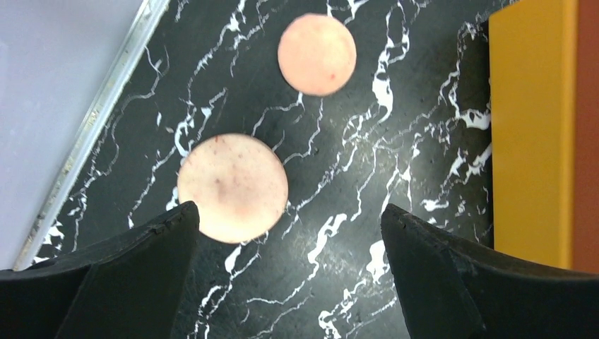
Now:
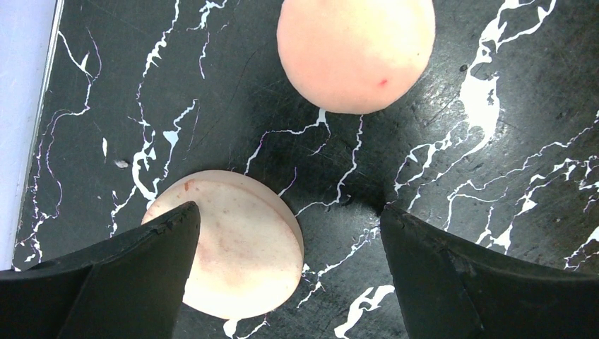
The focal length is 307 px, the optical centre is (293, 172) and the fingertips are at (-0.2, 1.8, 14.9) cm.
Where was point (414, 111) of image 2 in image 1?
[349, 97]
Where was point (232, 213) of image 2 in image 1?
[244, 157]
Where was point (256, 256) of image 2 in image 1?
[257, 188]
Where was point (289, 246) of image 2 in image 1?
[280, 179]
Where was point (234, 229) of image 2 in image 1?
[244, 168]
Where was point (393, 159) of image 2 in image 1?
[341, 125]
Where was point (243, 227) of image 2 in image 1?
[251, 167]
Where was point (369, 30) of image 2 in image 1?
[325, 50]
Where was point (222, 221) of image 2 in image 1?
[237, 163]
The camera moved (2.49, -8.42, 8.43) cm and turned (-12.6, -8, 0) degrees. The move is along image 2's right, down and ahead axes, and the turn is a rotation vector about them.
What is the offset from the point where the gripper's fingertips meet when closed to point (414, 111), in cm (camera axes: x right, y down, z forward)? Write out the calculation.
In image 1: (349, 97)
Lens distortion: small
Corrected for the turn = (349, 97) rotated by (12.6, 8, 0) degrees = (402, 15)
Disparity in y = 15 - 111 = -96 px
Pixels from centre = 15 - 172 = -157 px
Depth = (focal length * move down - pixels from centre * move ahead) / disparity = (307 * (-8.42) - (-157) * 8.43) / (-96) = (-2584.94 - (-1323.51)) / (-96) = -1261.43 / (-96) = 13.1 cm
Right of the camera = (x - centre x) * depth / focal length = (414 - 293) * 13.1 / 307 = 5.2 cm
Down from the camera = (y - centre y) * depth / focal length = (111 - 172) * 13.1 / 307 = -2.6 cm
From the fingertips = (right, down, depth) - fingertips = (5.2, -2.6, 13.1) - (-0.2, 1.8, 14.9) = (5.4, -4.4, -1.8) cm
Between the fingers? no
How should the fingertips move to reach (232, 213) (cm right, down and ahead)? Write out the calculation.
In image 1: (244, 157)
Lens distortion: small
Corrected for the turn = (244, 157) rotated by (12.6, 8, 0) degrees = (286, 88)
Disparity in y = 88 - 213 = -125 px
Pixels from centre = 88 - 172 = -84 px
Depth = (focal length * move down - pixels from centre * move ahead) / disparity = (307 * (-8.42) - (-84) * 8.43) / (-125) = (-2584.94 - (-708.12)) / (-125) = -1876.82 / (-125) = 15.0 cm
Right of the camera = (x - centre x) * depth / focal length = (232 - 293) * 15.0 / 307 = -3.0 cm
Down from the camera = (y - centre y) * depth / focal length = (213 - 172) * 15.0 / 307 = 2.0 cm
From the fingertips = (right, down, depth) - fingertips = (-3.0, 2.0, 15.0) - (-0.2, 1.8, 14.9) = (-2.8, 0.2, 0.1) cm
Between the fingers? maybe
